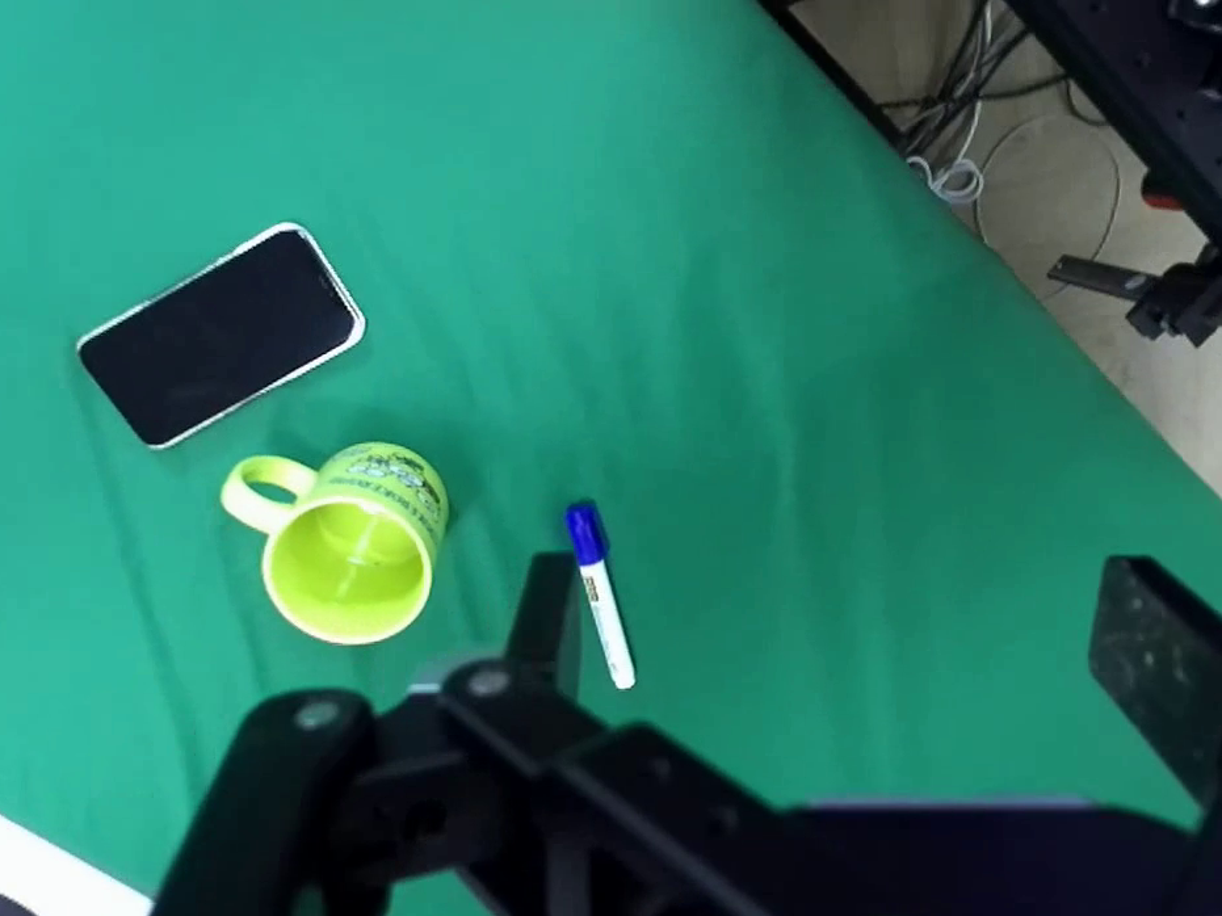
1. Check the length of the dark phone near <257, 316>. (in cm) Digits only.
15.1
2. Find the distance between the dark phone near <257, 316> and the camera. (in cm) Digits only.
54.5
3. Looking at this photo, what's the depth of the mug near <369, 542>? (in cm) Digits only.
59.7
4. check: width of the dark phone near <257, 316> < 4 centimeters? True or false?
false
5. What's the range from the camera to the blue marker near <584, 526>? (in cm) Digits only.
59.7
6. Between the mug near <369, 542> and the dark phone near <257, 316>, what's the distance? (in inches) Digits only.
5.9
